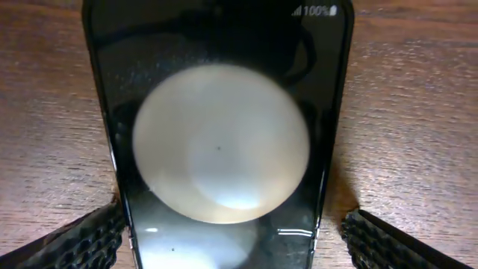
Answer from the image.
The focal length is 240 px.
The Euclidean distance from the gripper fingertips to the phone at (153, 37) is 71 mm.
